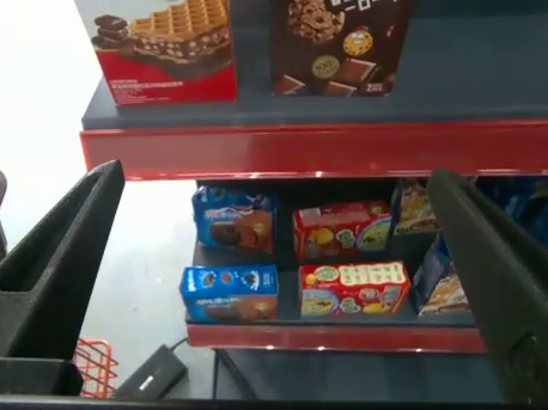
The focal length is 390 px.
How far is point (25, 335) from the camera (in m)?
0.072
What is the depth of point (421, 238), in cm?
62.6
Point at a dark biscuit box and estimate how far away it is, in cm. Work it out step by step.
Location: (338, 19)
Edges: (272, 38), (403, 38)
Span in the image = 403 − 272 = 131 px
Physical span ≈ 8.0 cm
Distance from the camera = focal length × physical span ÷ span in the image = 390 × 8.0 ÷ 131 = 23.8 cm
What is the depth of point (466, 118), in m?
0.262
